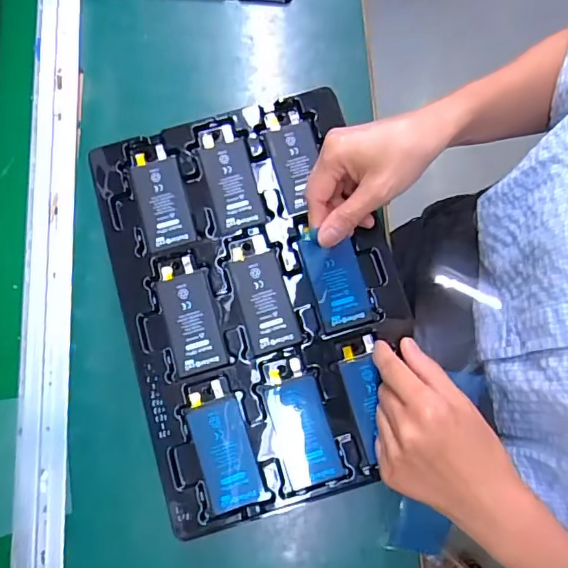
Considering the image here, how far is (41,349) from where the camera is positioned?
459mm

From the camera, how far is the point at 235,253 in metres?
0.431

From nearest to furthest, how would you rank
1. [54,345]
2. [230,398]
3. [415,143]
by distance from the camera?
1. [415,143]
2. [230,398]
3. [54,345]

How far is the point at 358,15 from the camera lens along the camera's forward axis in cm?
53.5

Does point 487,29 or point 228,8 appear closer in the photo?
point 228,8

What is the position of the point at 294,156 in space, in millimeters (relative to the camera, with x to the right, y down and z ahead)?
(9, -113, 445)

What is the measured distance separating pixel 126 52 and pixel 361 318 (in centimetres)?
36.6

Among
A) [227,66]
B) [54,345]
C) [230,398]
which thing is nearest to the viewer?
[230,398]

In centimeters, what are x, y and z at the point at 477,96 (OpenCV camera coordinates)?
(14.5, -14.1, 37.5)

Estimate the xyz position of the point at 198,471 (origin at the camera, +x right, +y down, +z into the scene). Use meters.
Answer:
(-0.067, 0.148, 0.394)

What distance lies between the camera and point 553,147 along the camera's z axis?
34.6 cm

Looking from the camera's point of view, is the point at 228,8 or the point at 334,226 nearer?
the point at 334,226

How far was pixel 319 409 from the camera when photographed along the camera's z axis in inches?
15.89

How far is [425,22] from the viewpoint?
1440mm

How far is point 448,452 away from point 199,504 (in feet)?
0.631

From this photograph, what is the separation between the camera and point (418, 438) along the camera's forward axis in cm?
32.1

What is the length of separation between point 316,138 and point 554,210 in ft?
0.681

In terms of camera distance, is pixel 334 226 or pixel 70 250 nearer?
pixel 334 226

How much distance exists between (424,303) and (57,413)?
37.0 centimetres

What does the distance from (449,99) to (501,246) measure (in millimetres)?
125

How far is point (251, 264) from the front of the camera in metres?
0.426

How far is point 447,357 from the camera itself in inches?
20.17

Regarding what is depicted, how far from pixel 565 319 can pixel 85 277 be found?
390mm
